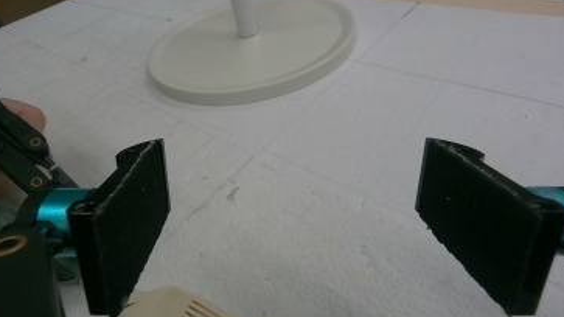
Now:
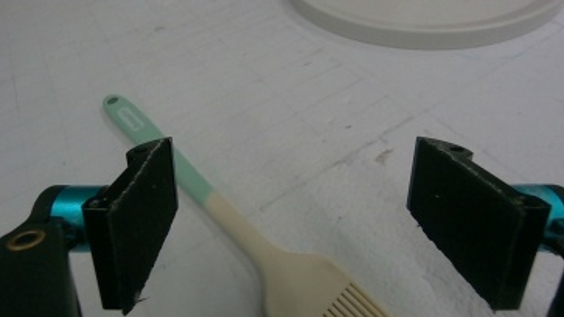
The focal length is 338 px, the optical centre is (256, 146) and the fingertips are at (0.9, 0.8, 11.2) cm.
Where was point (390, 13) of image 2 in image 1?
[230, 78]
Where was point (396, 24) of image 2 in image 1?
[235, 86]
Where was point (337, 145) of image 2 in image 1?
[197, 195]
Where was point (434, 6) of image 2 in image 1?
[263, 66]
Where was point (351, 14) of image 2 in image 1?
[201, 86]
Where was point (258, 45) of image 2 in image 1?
[130, 129]
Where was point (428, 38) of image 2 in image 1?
[260, 91]
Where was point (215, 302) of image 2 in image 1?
out of view
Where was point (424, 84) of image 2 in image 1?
[262, 128]
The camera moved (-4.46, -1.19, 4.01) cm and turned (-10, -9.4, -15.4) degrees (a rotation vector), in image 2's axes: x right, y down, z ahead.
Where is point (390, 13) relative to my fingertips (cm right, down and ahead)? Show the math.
Same point in image 1: (230, 78)
Lens distortion: small
Without the rotation = (230, 78) rotated by (10, 9.4, 15.4) degrees = (314, 17)
Parallax in x = 314 - 390 = -76 px
Pixels from centre = 314 - 256 = 58 px
Depth = (focal length * move right - pixels from centre * move ahead) / parallax = (338 * (-4.46) - 58 * 4.01) / (-76) = (-1507.48 - 232.58) / (-76) = -1740.06 / (-76) = 22.9 cm
Right of the camera ≈ 9.2 cm
Down from the camera ≈ -9.1 cm
Offset = (right, down, depth) - fingertips = (9.2, -9.1, 22.9) - (0.9, 0.8, 11.2) = (8.3, -9.9, 11.7) cm
Between the fingers? no
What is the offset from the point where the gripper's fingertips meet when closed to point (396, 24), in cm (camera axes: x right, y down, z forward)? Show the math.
Same point in image 1: (235, 86)
Lens distortion: small
Without the rotation = (235, 86) rotated by (10, 9.4, 15.4) degrees = (316, 26)
Parallax in x = 316 - 396 = -80 px
Pixels from centre = 316 - 256 = 60 px
Depth = (focal length * move right - pixels from centre * move ahead) / parallax = (338 * (-4.46) - 60 * 4.01) / (-80) = (-1507.48 - 240.6) / (-80) = -1748.08 / (-80) = 21.9 cm
Right of the camera ≈ 9.2 cm
Down from the camera ≈ -8.0 cm
Offset = (right, down, depth) - fingertips = (9.2, -8.0, 21.9) - (0.9, 0.8, 11.2) = (8.3, -8.8, 10.7) cm
Between the fingers? no
